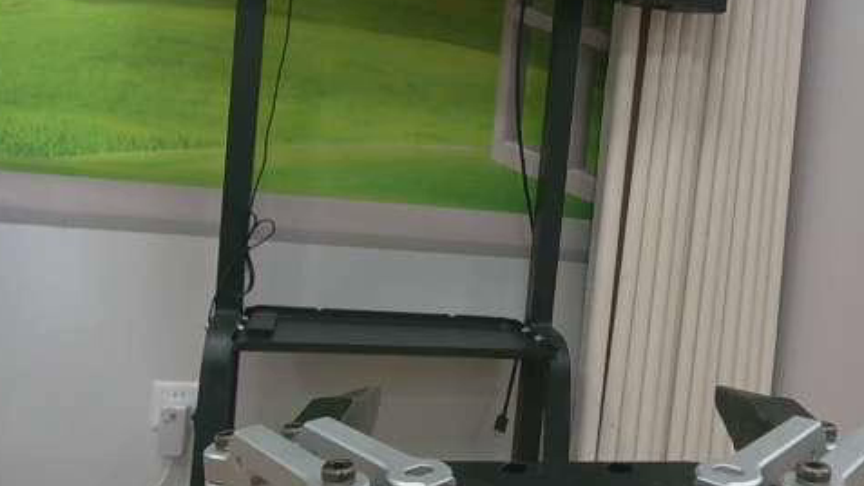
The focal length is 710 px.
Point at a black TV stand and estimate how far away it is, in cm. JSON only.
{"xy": [259, 330], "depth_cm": 103.3}
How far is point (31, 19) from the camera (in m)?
1.12
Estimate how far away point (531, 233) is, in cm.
126.0
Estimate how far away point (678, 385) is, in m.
1.28
